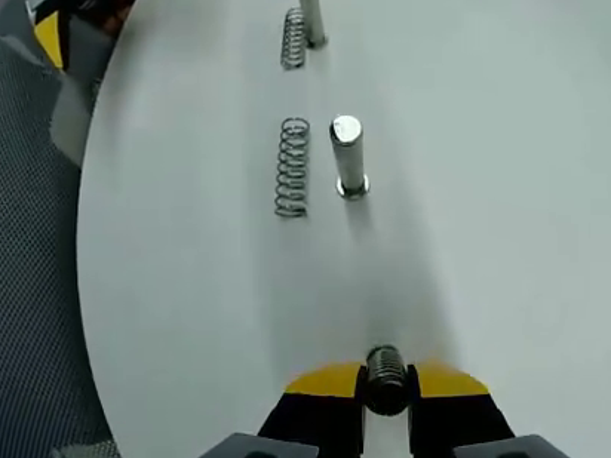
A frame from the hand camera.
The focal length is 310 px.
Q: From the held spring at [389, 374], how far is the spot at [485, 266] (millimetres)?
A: 76 mm
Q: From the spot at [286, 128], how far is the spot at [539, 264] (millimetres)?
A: 161 mm
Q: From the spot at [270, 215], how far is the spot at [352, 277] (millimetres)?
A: 53 mm
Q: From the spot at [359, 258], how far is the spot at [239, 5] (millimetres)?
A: 239 mm
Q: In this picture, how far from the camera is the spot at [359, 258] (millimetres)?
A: 151 mm
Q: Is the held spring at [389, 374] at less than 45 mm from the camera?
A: No
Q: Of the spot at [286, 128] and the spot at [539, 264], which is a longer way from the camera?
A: The spot at [286, 128]
